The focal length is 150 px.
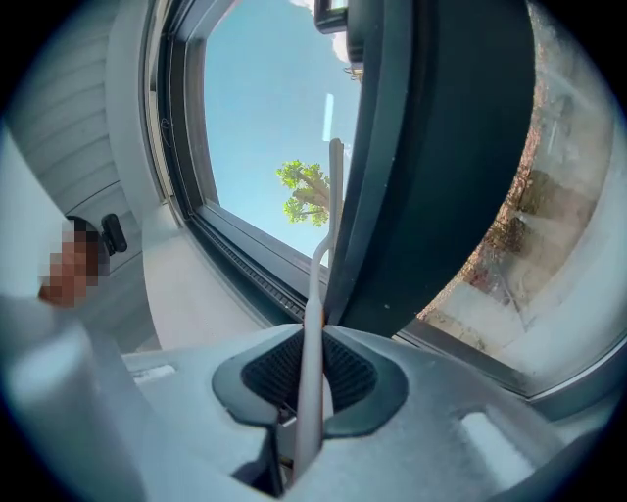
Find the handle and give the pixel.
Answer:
(315, 284)

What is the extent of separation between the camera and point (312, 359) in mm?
85

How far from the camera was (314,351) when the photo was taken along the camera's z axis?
0.296 ft

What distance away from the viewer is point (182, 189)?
44.1cm
